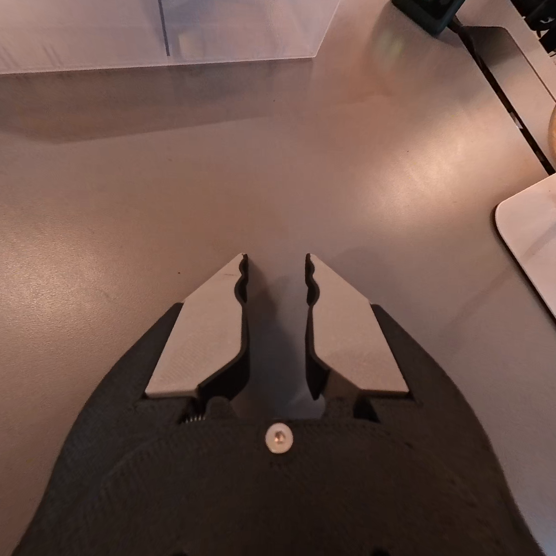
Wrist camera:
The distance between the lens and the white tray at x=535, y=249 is 225 millimetres.
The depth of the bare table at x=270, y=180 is 176 millimetres.
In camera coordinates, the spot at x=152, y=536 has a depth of 38 millimetres.
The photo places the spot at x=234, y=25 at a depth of 168 millimetres.
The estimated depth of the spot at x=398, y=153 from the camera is 216 millimetres.
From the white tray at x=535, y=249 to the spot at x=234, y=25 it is 325 millimetres.
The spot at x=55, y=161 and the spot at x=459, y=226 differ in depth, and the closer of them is the spot at x=55, y=161.
